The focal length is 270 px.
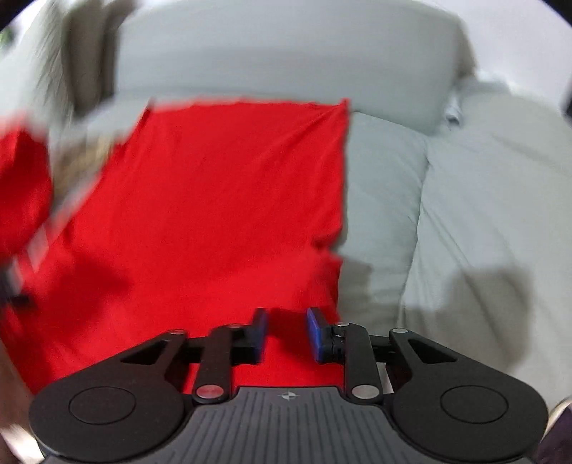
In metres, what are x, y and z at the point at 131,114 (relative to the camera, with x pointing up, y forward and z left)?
(0.277, 0.424, 0.330)

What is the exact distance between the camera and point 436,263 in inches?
9.33

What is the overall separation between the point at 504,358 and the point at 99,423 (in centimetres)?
24.0

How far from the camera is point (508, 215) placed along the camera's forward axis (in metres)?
0.213

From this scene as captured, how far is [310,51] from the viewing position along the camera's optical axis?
0.378 metres

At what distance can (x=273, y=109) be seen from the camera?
38.1 cm

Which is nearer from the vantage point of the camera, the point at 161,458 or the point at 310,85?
the point at 161,458

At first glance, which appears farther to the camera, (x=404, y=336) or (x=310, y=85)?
(x=310, y=85)

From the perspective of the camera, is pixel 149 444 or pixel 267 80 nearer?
pixel 149 444

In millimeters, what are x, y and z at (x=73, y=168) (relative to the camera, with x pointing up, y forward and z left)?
(130, 309, 352)

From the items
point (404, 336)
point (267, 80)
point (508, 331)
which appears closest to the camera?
point (404, 336)

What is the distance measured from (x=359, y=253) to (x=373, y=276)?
0.026 meters

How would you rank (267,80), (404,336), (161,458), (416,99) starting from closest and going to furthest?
1. (161,458)
2. (404,336)
3. (416,99)
4. (267,80)

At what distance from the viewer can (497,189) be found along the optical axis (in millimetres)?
235

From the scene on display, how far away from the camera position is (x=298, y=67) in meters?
0.402

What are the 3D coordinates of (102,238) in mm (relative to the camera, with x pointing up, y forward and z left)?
(11, 243, 210)

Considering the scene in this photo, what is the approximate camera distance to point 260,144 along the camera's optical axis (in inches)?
13.01

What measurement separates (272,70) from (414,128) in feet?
0.916

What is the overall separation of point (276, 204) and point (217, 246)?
0.075 metres

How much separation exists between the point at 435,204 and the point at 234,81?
1.440 feet

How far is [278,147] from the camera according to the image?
0.323m

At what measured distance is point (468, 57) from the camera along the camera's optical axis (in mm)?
357

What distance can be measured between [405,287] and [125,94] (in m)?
0.748
